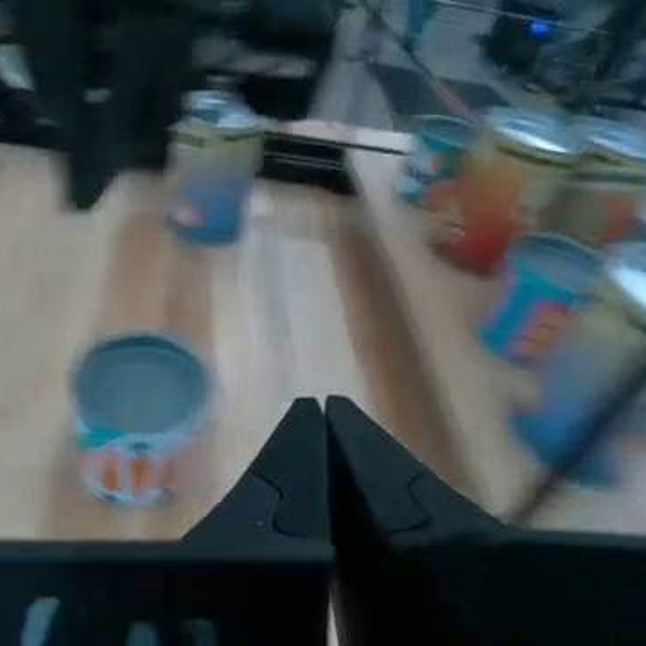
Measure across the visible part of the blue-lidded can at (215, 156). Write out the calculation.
True span ≈ 11.4 cm
Endpoints: (206, 243), (223, 93)
Span in the image = √((223 - 206)² + (243 - 93)²) = 151 px
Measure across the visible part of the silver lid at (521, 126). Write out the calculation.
True span ≈ 6.2 cm
Endpoints: (487, 117), (581, 144)
Span in the image = √((581 - 487)² + (144 - 117)²) = 98 px
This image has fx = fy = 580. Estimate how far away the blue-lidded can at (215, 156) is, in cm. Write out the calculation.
Distance from the camera = focal length × true span / span in the image = 580 × 11.4 / 151 = 43.8 cm
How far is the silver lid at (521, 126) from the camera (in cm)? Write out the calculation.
Distance from the camera = focal length × true span / span in the image = 580 × 6.2 / 98 = 36.7 cm
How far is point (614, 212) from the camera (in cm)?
39.3
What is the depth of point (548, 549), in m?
0.04
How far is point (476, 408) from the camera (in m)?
0.32
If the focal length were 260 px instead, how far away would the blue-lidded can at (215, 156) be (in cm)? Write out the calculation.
Distance from the camera = focal length × true span / span in the image = 260 × 11.4 / 151 = 19.6 cm
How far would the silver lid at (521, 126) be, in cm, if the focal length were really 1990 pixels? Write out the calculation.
Distance from the camera = focal length × true span / span in the image = 1990 × 6.2 / 98 = 125.9 cm
